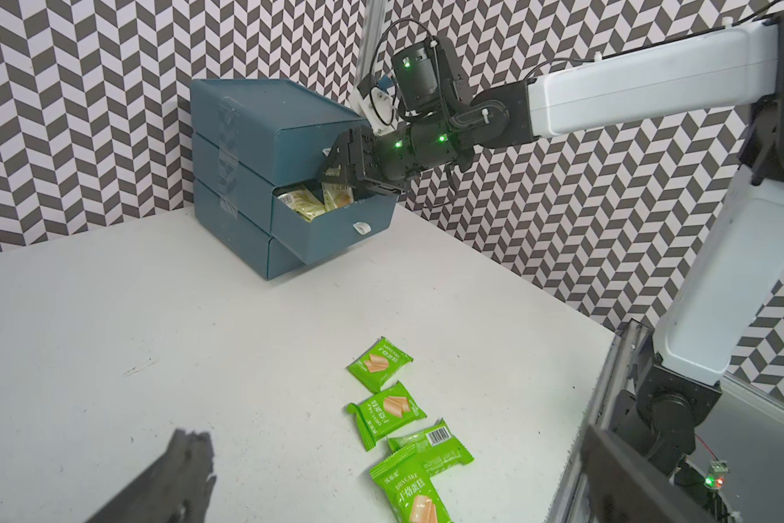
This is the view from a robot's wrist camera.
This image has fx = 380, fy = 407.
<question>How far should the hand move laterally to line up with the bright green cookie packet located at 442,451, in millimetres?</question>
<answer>Right: 71 mm.</answer>
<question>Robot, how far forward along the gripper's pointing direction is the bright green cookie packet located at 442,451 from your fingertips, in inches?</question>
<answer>Approximately 8.0 in.</answer>
